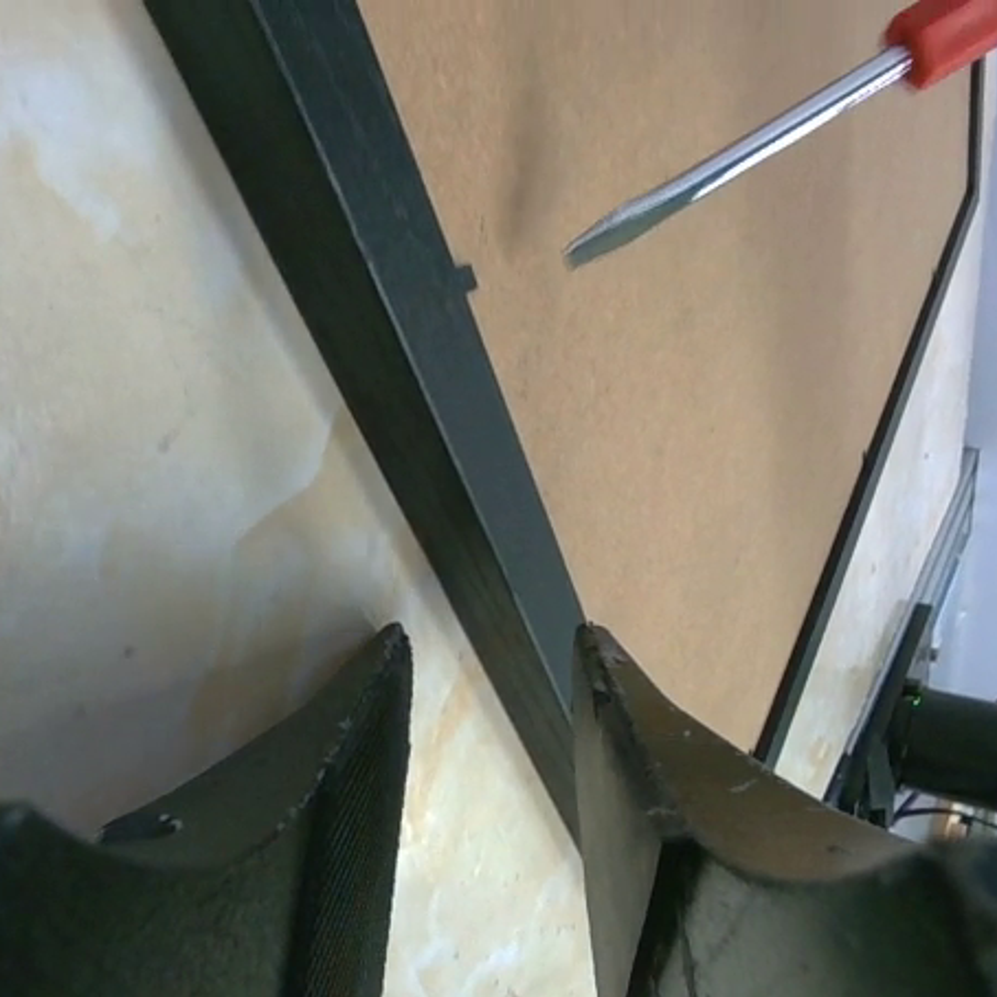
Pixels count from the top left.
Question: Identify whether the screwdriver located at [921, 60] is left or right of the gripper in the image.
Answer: Right.

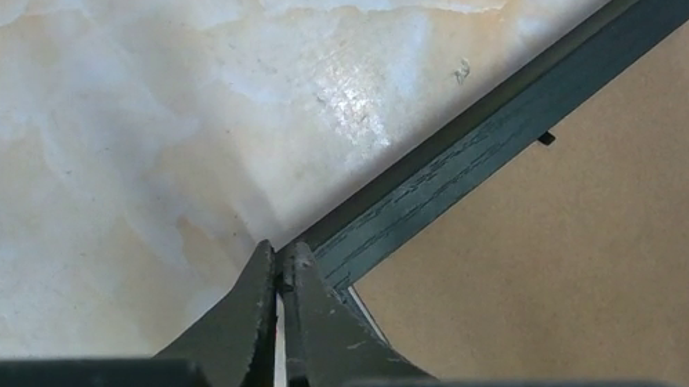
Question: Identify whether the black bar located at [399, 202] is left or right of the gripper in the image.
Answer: Right.

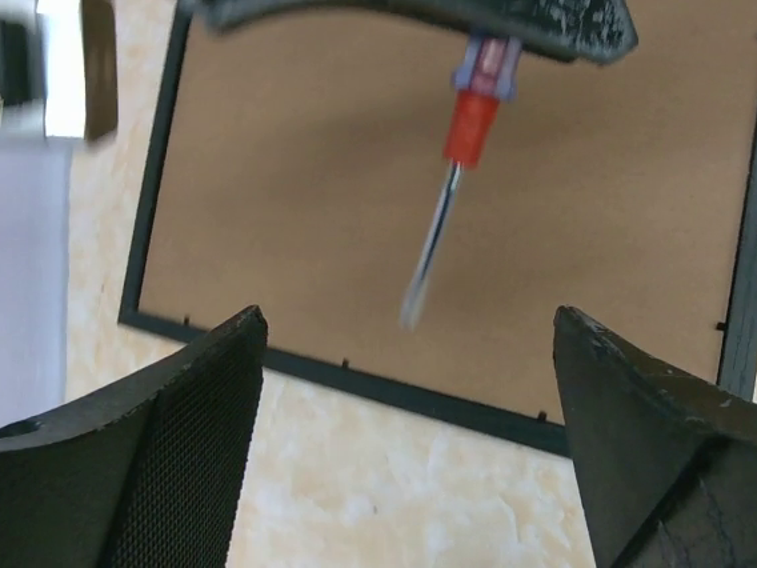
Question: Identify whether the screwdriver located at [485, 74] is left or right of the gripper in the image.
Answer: Right.

